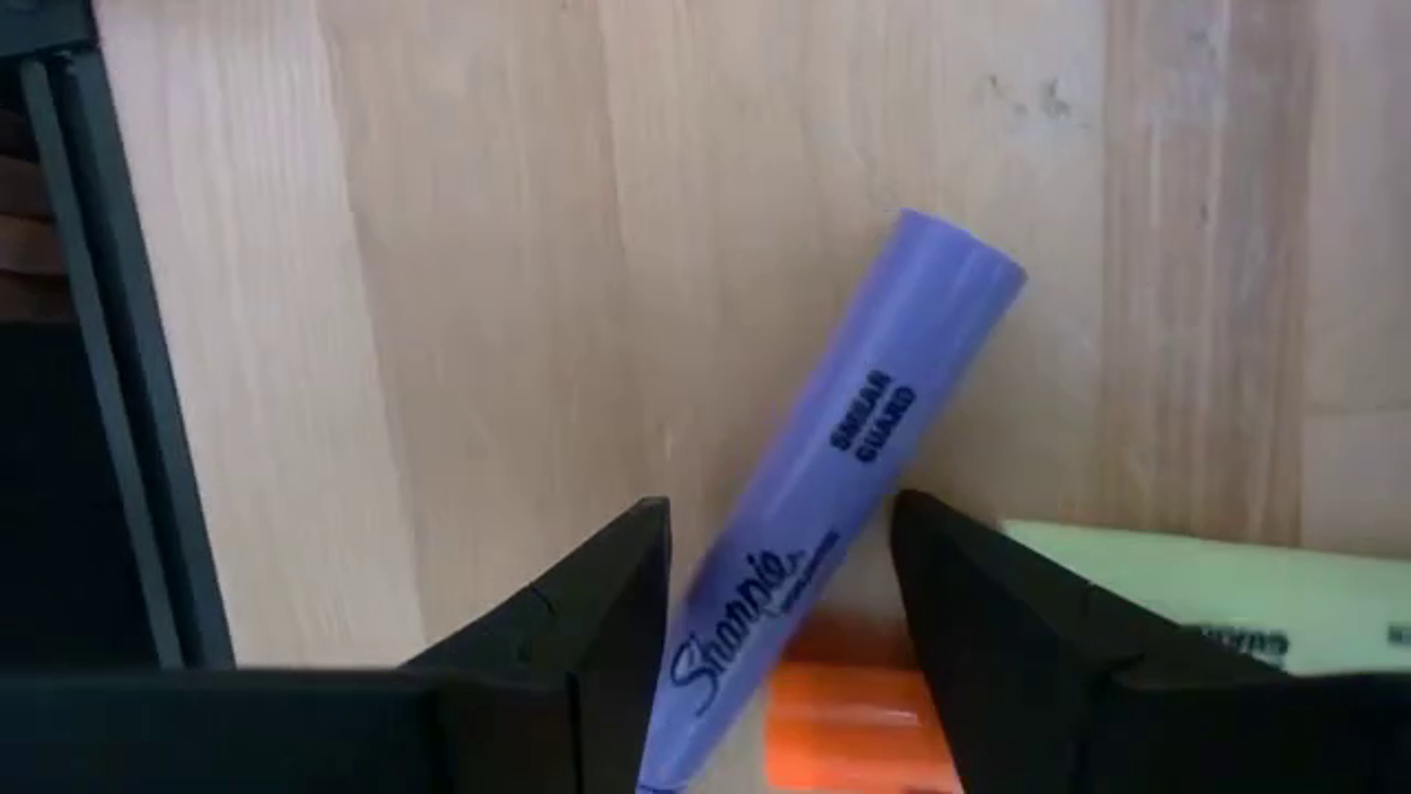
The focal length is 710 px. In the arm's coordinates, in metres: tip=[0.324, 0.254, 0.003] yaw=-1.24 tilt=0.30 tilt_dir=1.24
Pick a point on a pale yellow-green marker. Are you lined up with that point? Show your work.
Pale yellow-green marker: pixel (1204, 601)
Going straight down, the gripper lands at: (777, 521)
Error right in the picture ≈ 0.056 m
Error up in the picture ≈ -0.003 m
Picture right, in the arm's axes = (cos(yaw), sin(yaw)) = (cos(-1.24), sin(-1.24)) = (0.325, -0.946)
Picture up, in the arm's axes = (-sin(yaw), cos(yaw)) = (0.946, 0.325)
Move = error right · picture right + error up · picture up = 0.056 · (0.325, -0.946) + (-0.003) · (0.946, 0.325) = (0.015, -0.054) m
Target = tip + move = (0.324, 0.254) + (0.015, -0.054) = (0.339, 0.200) m
Length of the move = √(0.015² + (-0.054)²) = 0.056 m
Lined up (within 0.02 m)? 0.056 ≥ 0.02, so no
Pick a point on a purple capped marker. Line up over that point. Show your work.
Purple capped marker: pixel (827, 519)
Going straight down, the gripper lands at: (777, 521)
Error right in the picture ≈ 0.008 m
Error up in the picture ≈ 0.006 m
Picture right, in the arm's axes = (cos(yaw), sin(yaw)) = (cos(-1.24), sin(-1.24)) = (0.325, -0.946)
Picture up, in the arm's axes = (-sin(yaw), cos(yaw)) = (0.946, 0.325)
Move = error right · picture right + error up · picture up = 0.008 · (0.325, -0.946) + 0.006 · (0.946, 0.325) = (0.008, -0.006) m
Target = tip + move = (0.324, 0.254) + (0.008, -0.006) = (0.332, 0.248) m
Length of the move = √(0.008² + (-0.006)²) = 0.010 m
Lined up to begin with (within 0.02 m)? 0.010 < 0.02, so yes
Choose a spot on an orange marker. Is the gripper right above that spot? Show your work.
Orange marker: pixel (849, 711)
Going straight down, the gripper lands at: (777, 521)
Error right in the picture ≈ 0.012 m
Error up in the picture ≈ -0.025 m
Picture right, in the arm's axes = (cos(yaw), sin(yaw)) = (cos(-1.24), sin(-1.24)) = (0.325, -0.946)
Picture up, in the arm's axes = (-sin(yaw), cos(yaw)) = (0.946, 0.325)
Move = error right · picture right + error up · picture up = 0.012 · (0.325, -0.946) + (-0.025) · (0.946, 0.325) = (-0.020, -0.019) m
Target = tip + move = (0.324, 0.254) + (-0.020, -0.019) = (0.304, 0.235) m
Length of the move = √((-0.020)² + (-0.019)²) = 0.028 m
Lined up (within 0.02 m)? 0.028 ≥ 0.02, so no
